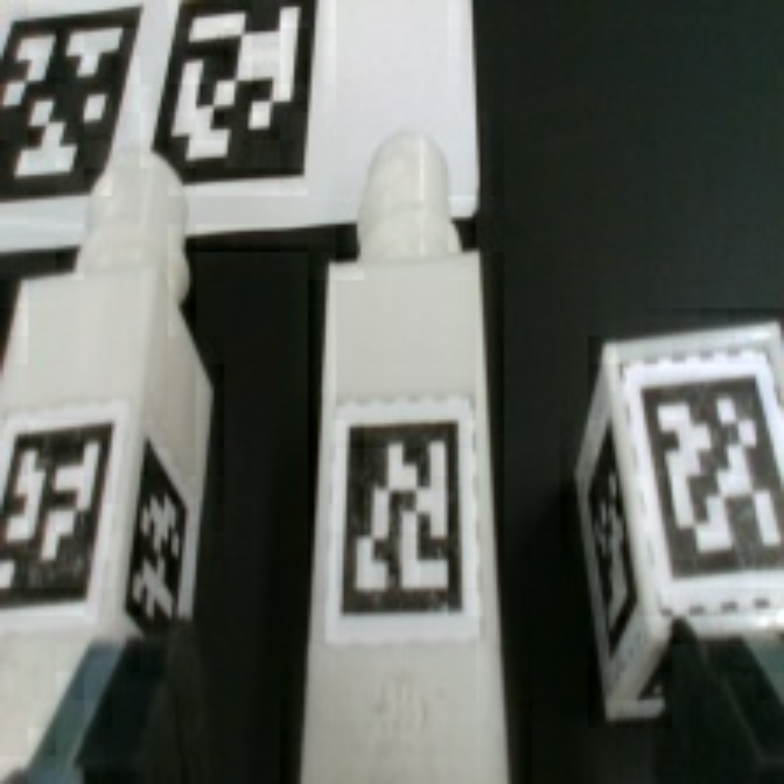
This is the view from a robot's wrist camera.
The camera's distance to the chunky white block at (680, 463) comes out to 9 centimeters.
